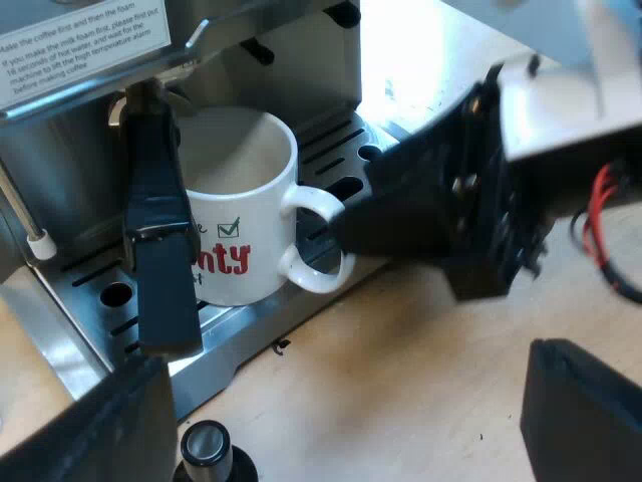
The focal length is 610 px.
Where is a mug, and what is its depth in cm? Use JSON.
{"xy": [239, 153], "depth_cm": 36.2}
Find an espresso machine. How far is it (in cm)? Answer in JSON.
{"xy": [282, 59], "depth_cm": 43.6}
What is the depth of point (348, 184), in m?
0.461
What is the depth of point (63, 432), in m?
0.087
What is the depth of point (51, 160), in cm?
35.0
